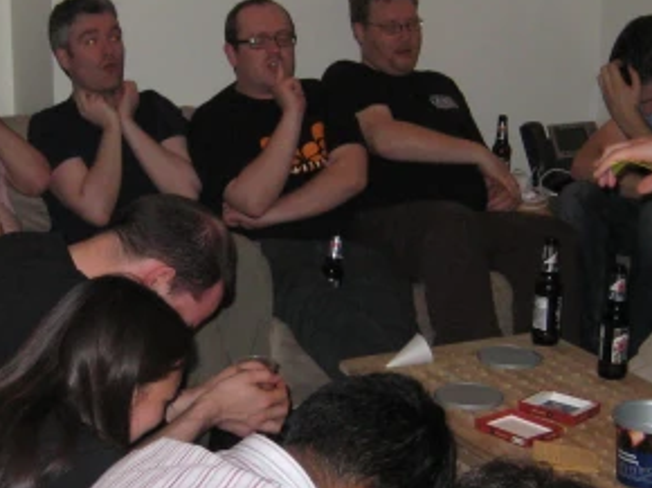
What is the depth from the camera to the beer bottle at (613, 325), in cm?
320.9
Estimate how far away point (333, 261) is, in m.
4.17
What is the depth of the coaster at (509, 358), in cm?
333.2
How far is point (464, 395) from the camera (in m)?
3.07
